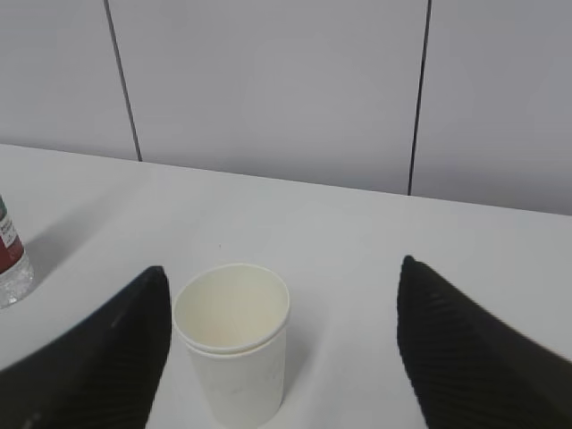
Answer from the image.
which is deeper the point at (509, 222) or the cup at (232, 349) the point at (509, 222)
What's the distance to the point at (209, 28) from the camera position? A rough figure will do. 564 mm
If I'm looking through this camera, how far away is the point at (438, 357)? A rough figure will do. 94 mm
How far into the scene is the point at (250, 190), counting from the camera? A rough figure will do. 578 mm
